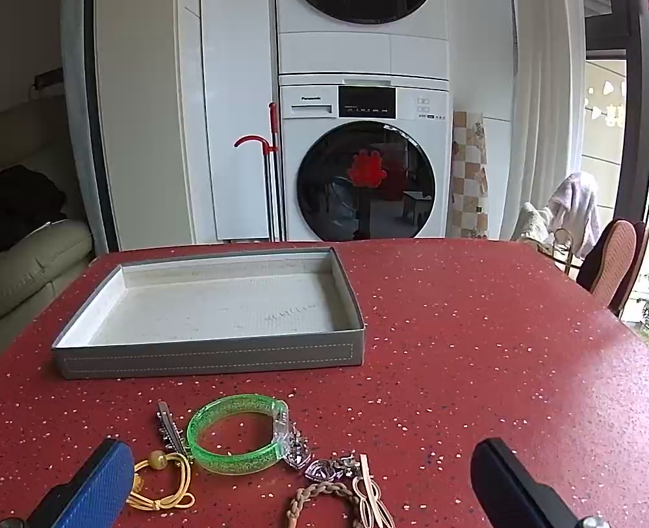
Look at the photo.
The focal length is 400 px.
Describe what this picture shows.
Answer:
An open grey tray with a pale inside sits on a red table behind a green bracelet, hair ties and other small accessories, with a white front-loading machine in the background.
Depth of the red table seen at (507,380) from the viewer?
Answer:
315 millimetres.
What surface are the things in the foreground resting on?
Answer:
A red speckled tabletop.
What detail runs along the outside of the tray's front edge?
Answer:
A line of pale stitching runs along it.
Is it the empty grey tray seen at (207,356) or the spot at pixel (448,207) that's farther from the camera?
Answer:
The spot at pixel (448,207).
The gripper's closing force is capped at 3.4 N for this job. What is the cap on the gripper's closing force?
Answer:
The closing force is capped at 3.4 N.
